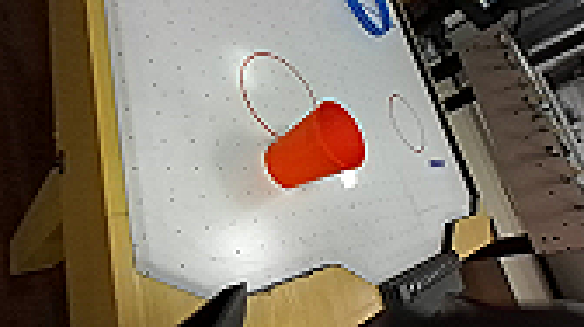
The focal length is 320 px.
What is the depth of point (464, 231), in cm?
57.5
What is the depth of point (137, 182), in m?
0.237
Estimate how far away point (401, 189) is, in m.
0.509
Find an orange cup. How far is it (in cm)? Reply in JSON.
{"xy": [318, 151], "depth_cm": 27.9}
